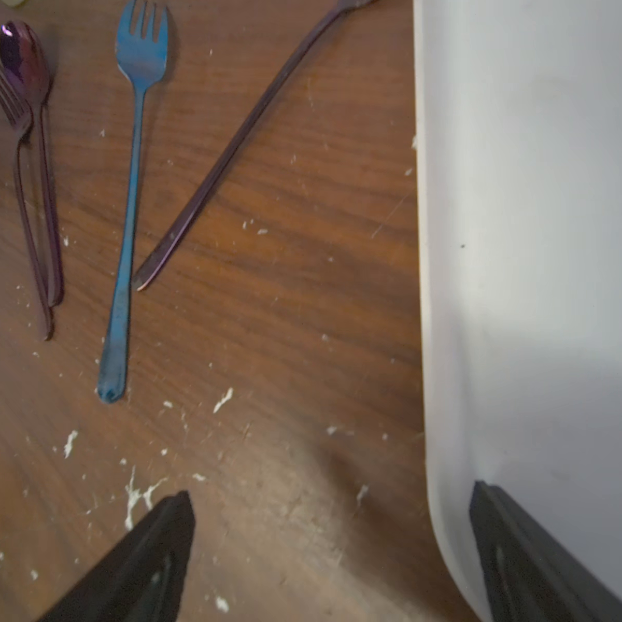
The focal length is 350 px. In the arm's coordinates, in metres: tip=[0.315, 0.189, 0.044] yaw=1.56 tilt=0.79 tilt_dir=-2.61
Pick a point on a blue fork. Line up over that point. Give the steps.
Blue fork: pixel (143, 53)
Spot straight below the gripper: (347, 488)
Offset right in the picture ≈ -0.116 m
Offset up in the picture ≈ 0.202 m
Picture right, in the arm's axes = (cos(yaw), sin(yaw)) = (cos(1.56), sin(1.56)) = (0.011, 1.000)
Picture up, in the arm's axes = (-sin(yaw), cos(yaw)) = (-1.000, 0.011)
Move = offset right × picture right + offset up × picture up = -0.116 × (0.011, 1.000) + 0.202 × (-1.000, 0.011) = (-0.203, -0.114) m
New position = tip + move = (0.315, 0.189) + (-0.203, -0.114) = (0.112, 0.075) m
Length of the move = √((-0.203)² + (-0.114)²) = 0.233 m
Lined up already (within 0.02 m)? 0.233 ≥ 0.02, so no
